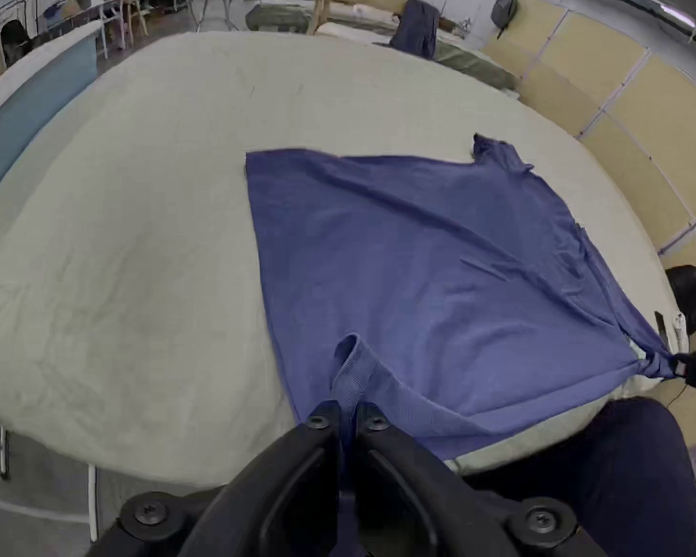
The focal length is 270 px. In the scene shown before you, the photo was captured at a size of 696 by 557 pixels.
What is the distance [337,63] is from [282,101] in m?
0.29

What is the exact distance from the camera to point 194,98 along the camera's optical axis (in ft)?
1.21

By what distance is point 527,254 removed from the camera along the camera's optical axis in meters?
0.33

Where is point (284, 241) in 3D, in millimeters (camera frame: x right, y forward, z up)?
(-62, 263, 37)

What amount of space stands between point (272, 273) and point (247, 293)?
3.0 cm

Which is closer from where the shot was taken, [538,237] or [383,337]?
[383,337]

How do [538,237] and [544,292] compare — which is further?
[538,237]

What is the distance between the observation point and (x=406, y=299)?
25.7 centimetres

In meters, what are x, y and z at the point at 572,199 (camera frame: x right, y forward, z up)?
(0.555, 0.510, 0.200)

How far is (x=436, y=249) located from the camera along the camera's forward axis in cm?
29.8

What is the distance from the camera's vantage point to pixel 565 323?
11.13 inches

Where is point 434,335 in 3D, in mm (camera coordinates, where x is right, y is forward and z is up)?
(80, 243, -53)

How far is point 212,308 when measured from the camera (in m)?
0.21

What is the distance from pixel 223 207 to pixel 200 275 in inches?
3.30

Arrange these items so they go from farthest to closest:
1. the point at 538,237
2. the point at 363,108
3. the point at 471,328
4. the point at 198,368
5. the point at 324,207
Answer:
1. the point at 363,108
2. the point at 538,237
3. the point at 324,207
4. the point at 471,328
5. the point at 198,368

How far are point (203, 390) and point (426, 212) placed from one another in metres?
0.30

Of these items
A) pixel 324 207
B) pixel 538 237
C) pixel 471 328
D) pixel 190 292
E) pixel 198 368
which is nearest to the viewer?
pixel 198 368

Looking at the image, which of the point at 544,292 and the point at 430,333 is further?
the point at 544,292

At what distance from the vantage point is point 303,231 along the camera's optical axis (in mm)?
274

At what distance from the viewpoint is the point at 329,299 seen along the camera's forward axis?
0.24 m

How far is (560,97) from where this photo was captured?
137.4 cm

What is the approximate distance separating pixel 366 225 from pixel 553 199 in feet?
1.39

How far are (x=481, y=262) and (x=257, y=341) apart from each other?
0.852 ft
